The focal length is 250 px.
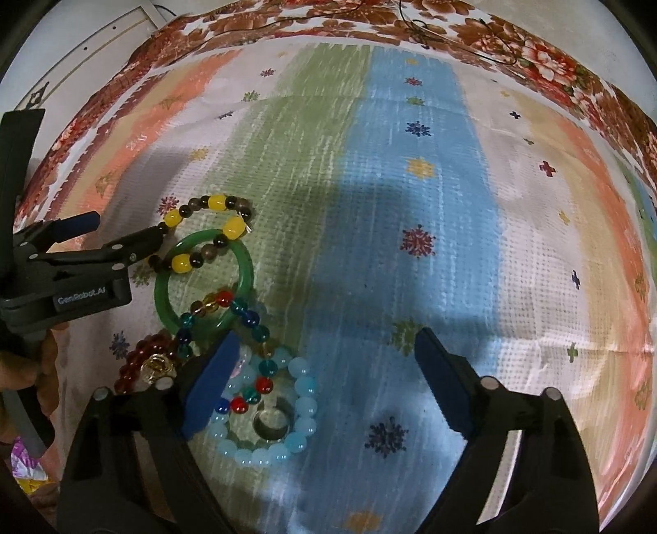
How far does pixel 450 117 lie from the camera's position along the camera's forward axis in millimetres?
201

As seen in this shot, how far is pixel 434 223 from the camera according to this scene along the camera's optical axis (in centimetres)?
15.2

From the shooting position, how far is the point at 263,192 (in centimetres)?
17.0

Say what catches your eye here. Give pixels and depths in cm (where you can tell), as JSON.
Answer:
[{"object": "tabletop", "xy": [411, 173], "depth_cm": 16.9}, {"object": "floppy pale-blue bracelet", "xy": [304, 386]}, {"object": "yellow-bead bracelet", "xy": [234, 228]}]

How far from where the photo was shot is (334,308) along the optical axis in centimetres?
13.7

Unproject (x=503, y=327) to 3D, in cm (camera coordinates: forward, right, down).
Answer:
(12.4, 10.7, 3.7)

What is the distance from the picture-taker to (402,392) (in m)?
0.117

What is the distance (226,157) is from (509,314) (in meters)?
0.243

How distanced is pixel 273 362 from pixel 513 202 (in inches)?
7.99

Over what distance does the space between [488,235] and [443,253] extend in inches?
1.57

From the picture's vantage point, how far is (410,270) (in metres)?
0.142

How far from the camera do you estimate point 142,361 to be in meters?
0.125

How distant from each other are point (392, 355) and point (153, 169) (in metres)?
0.261

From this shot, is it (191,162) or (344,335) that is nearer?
(344,335)

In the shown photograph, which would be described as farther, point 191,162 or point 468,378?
point 191,162

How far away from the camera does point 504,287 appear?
0.133 metres

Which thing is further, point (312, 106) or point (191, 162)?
point (312, 106)

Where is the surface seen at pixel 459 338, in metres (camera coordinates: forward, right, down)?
(0.124, 0.074, 0.041)
